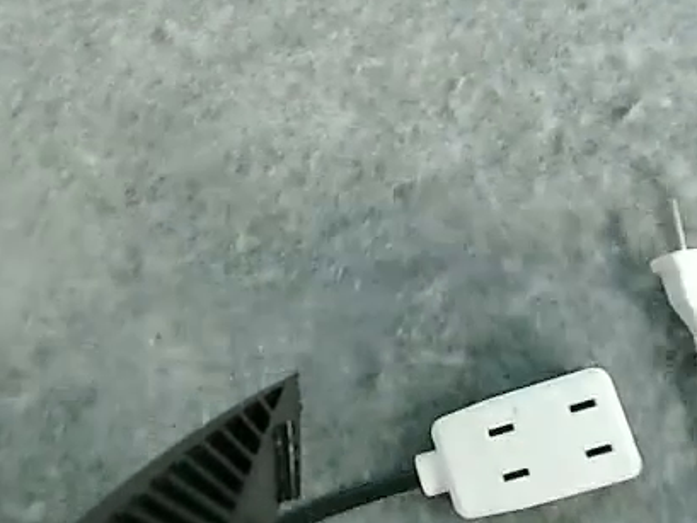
(1) How much distance separates the camera from point x=261, y=356?
A) 13.6 centimeters
B) 23.1 centimeters
Solution: B
(2) What's the distance from my viewpoint to point x=527, y=370?
A) 38.0 centimeters
B) 21.8 centimeters
C) 66.3 centimeters
Solution: B
(3) What distance separates point x=537, y=319 from the camera?
A) 22.1 centimeters
B) 48.0 centimeters
C) 104.2 centimeters
D) 226.0 centimeters
Solution: A
